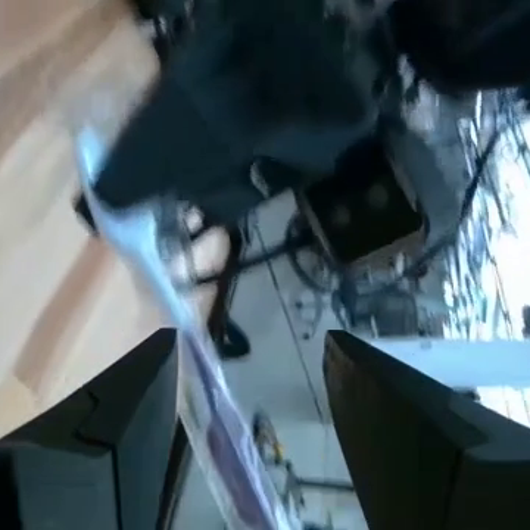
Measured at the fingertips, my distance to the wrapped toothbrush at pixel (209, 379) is 1.5 cm.
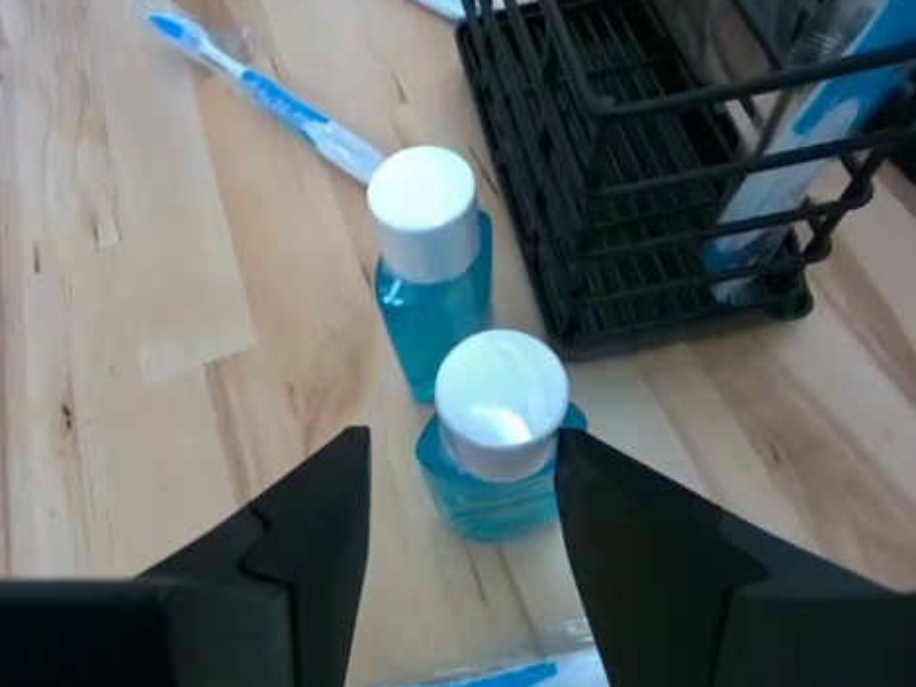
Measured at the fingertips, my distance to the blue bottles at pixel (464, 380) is 1.2 cm.
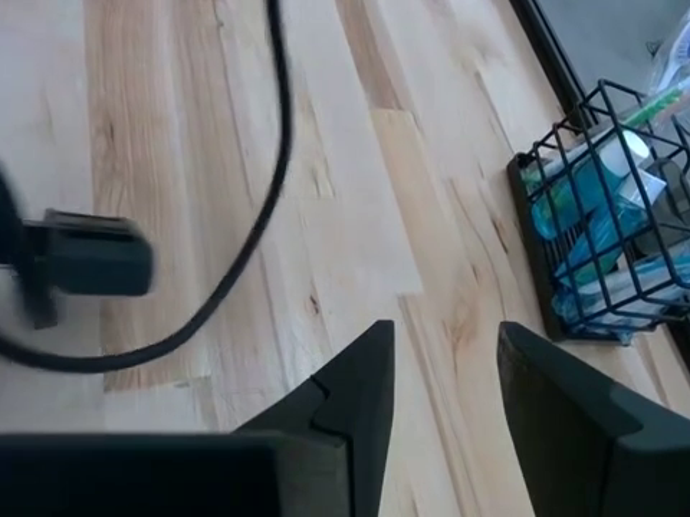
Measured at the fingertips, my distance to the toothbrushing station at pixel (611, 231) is 23.2 cm.
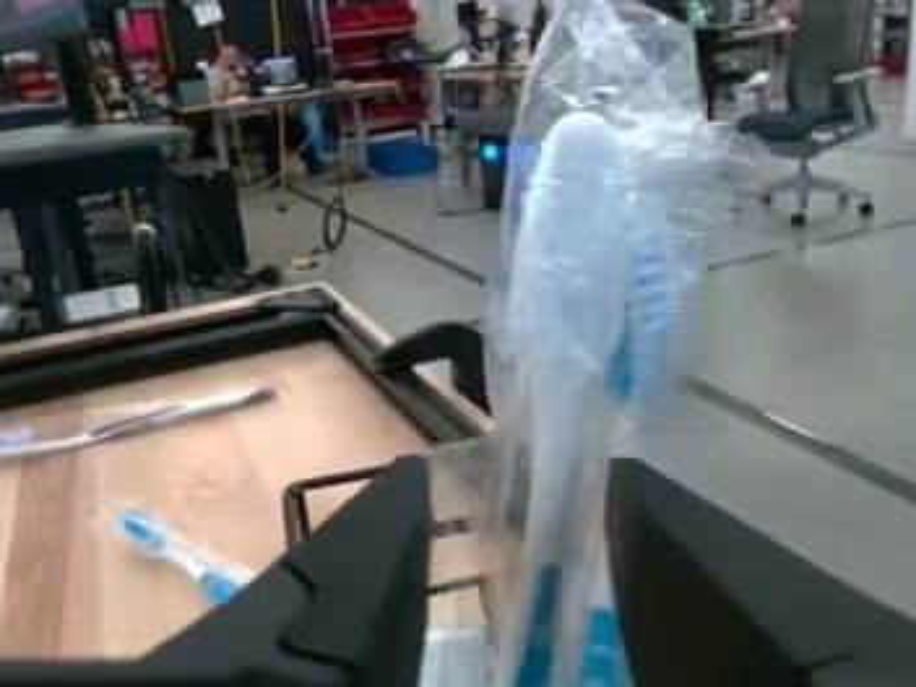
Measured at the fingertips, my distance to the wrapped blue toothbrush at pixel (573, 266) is 2.9 cm.
